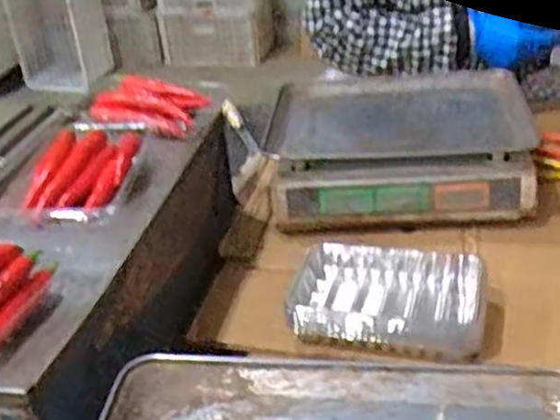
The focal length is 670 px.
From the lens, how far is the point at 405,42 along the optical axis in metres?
1.017

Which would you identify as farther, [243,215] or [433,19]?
[433,19]

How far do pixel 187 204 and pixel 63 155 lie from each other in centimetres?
13.5

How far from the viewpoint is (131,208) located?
2.069ft

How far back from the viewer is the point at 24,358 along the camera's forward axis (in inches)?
18.59

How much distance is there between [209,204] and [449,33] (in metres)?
0.473

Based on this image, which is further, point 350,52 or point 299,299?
point 350,52

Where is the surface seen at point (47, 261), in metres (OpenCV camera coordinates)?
(-0.186, 0.041, 0.531)

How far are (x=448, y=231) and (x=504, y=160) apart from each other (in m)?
0.106

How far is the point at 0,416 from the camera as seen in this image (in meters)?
0.453

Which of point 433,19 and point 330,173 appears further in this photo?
point 433,19

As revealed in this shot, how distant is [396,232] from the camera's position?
830mm

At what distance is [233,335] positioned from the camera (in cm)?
70.1

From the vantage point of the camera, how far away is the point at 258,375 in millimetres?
493

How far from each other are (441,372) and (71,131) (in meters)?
0.442

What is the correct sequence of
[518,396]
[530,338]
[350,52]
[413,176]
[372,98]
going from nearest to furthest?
[518,396] < [530,338] < [413,176] < [372,98] < [350,52]

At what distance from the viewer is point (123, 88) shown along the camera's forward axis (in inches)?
32.10

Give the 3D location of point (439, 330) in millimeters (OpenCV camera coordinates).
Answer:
(151, 115, 644)

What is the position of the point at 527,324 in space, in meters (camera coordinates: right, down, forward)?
(0.240, 0.111, 0.663)

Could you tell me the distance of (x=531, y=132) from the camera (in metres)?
0.815

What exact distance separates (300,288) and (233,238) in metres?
0.183

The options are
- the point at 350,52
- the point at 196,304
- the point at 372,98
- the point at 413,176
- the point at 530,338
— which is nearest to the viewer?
the point at 530,338

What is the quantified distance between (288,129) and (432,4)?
0.997 ft
